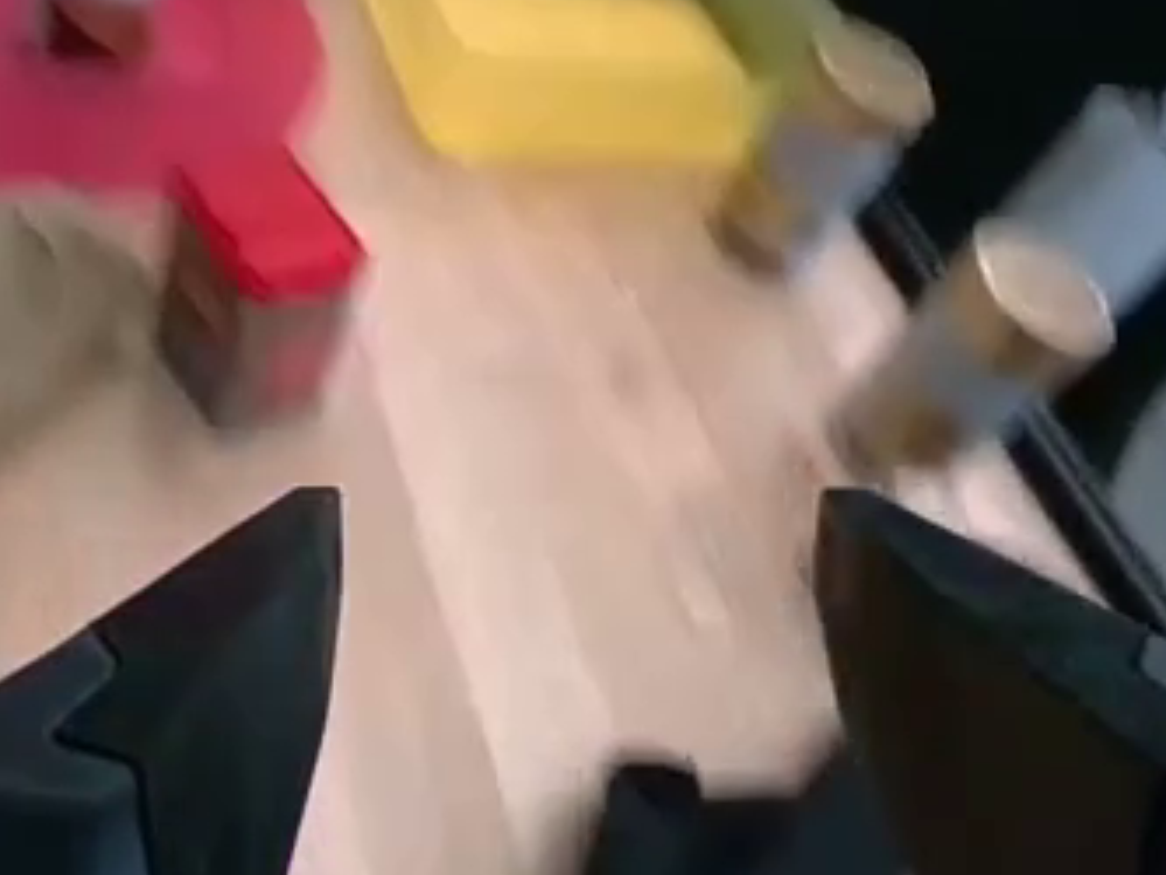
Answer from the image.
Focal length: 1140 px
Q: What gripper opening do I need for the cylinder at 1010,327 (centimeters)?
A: ~5.5 cm
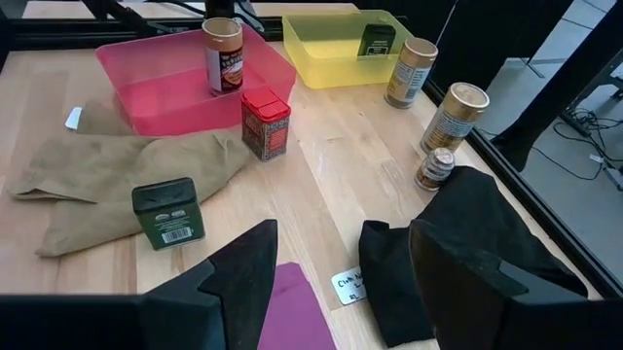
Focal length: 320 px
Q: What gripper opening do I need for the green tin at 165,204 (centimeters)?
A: ~5.6 cm
